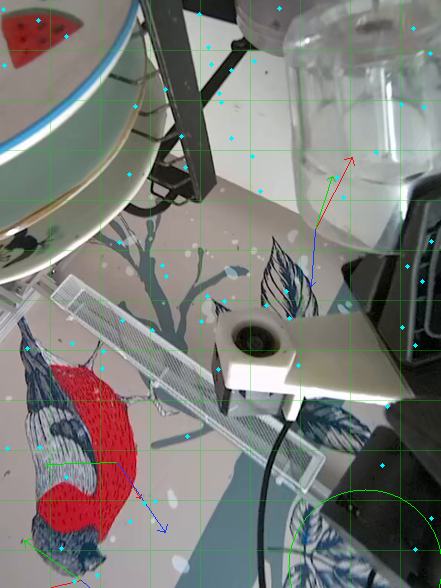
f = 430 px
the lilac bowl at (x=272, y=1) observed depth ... 0.264 metres
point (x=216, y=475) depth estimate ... 0.757 metres
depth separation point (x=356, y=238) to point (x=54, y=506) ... 0.559 metres
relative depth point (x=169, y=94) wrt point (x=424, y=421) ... 0.087 metres
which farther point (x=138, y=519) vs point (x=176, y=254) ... Point (x=176, y=254)
